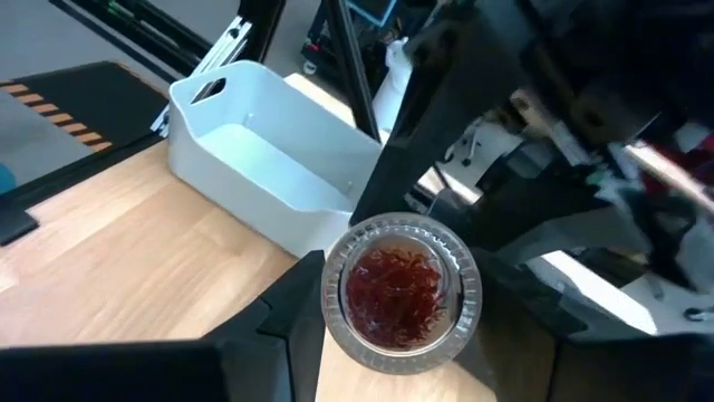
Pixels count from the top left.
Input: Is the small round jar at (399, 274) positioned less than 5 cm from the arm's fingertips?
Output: Yes
